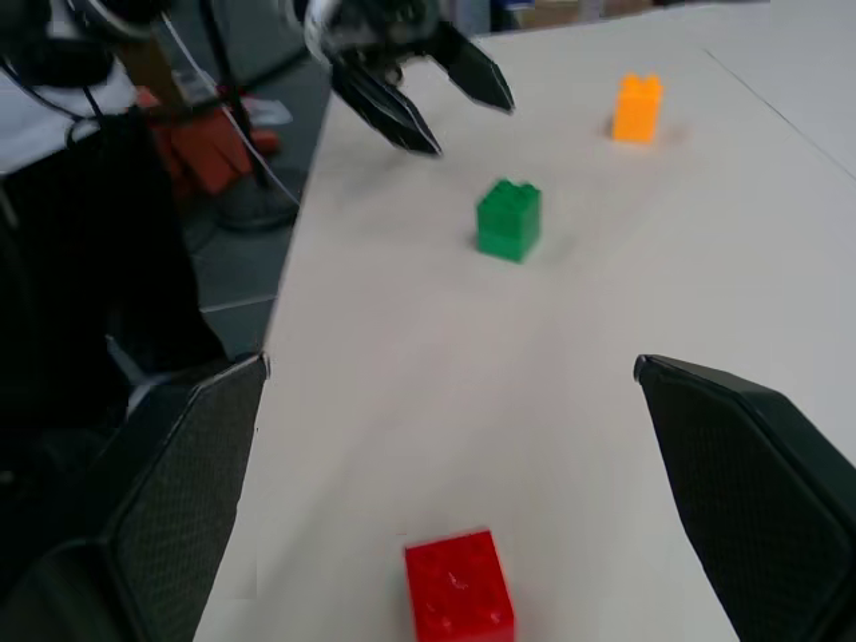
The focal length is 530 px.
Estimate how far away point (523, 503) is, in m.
0.21
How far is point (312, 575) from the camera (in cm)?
20.8
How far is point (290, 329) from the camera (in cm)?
31.6
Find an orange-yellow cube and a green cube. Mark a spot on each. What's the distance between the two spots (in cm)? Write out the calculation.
Orange-yellow cube: at (637, 106), depth: about 40.6 cm
Green cube: at (510, 210), depth: about 31.3 cm
Difference in the image plane: about 15.3 cm
Depth difference = 40.6 - 31.3 = 9.3 cm
Total distance = sqrt(difference in the image plane^2 + depth difference^2) = sqrt(15.3^2 + 9.3^2) = 17.9 cm
